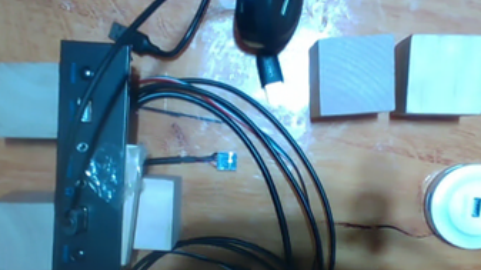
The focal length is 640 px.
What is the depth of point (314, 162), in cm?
47.1
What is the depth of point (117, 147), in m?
0.39
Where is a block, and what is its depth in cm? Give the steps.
Location: (353, 60)
Opposite edges: (350, 38), (355, 115)
Apparent size = sqrt((355 - 350)**2 + (115 - 38)**2) = 77 px
True size ~ 4.9 cm
Distance from the camera = focal length * true size / apparent size = 640 * 4.9 / 77 = 40.7 cm
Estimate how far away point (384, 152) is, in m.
0.47
